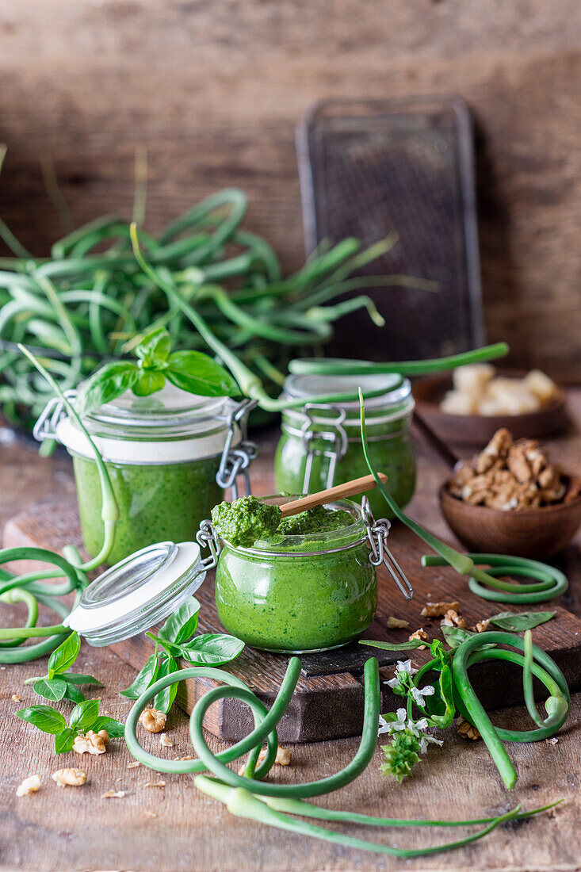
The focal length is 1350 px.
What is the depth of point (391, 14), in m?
1.191
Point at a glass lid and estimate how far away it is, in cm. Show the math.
Pixel: (137, 592)
Edges: (72, 629), (200, 556)
Span in pixels = √((200 - 72)² + (629 - 556)²) = 147 px
True span ≈ 7.8 cm
Distance from the camera = focal length × true span / span in pixels = 1350 × 7.8 / 147 = 71.6 cm
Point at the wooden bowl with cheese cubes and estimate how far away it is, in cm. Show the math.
Pixel: (489, 403)
Edges: (416, 402), (564, 406)
Span in pixels = √((564 - 416)² + (406 - 402)²) = 148 px
True span ≈ 11.8 cm
Distance from the camera = focal length × true span / span in pixels = 1350 × 11.8 / 148 = 107.6 cm
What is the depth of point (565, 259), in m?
1.239
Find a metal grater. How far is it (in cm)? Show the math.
Pixel: (401, 199)
Edges: (370, 102), (433, 356)
Span in pixels = √((433 - 370)² + (356 - 102)²) = 262 px
True span ≈ 23.1 cm
Distance from the camera = focal length × true span / span in pixels = 1350 × 23.1 / 262 = 119.0 cm
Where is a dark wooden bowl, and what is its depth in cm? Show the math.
Pixel: (484, 423)
Edges: (418, 407), (564, 423)
Span in pixels = √((564 - 418)² + (423 - 407)²) = 147 px
True span ≈ 11.6 cm
Distance from the camera = focal length × true span / span in pixels = 1350 × 11.6 / 147 = 106.5 cm
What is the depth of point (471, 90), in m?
1.203
